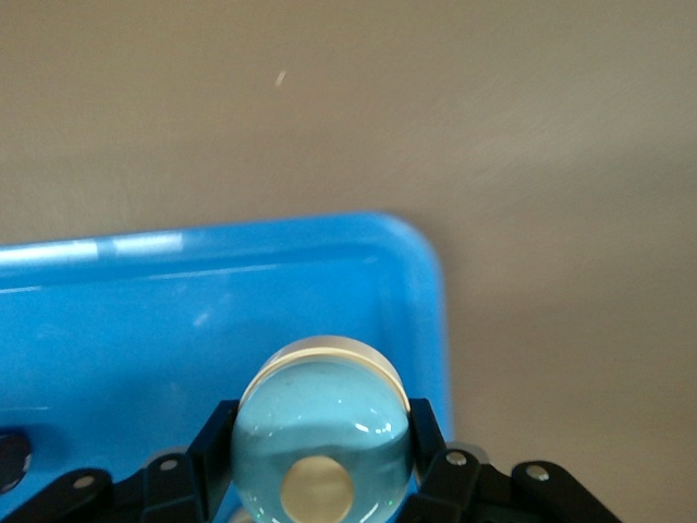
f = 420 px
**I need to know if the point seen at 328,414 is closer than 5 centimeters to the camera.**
no

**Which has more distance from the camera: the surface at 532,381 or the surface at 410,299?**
surface at 532,381

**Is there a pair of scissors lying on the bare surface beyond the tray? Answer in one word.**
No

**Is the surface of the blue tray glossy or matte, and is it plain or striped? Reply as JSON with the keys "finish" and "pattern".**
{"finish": "glossy", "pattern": "plain"}

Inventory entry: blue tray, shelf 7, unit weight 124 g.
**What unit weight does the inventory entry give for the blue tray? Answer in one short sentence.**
The entry gives a unit weight of 124 g.

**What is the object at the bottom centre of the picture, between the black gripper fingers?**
It is a shiny, rounded pale blue object with a cream rim and a cream circle on it.

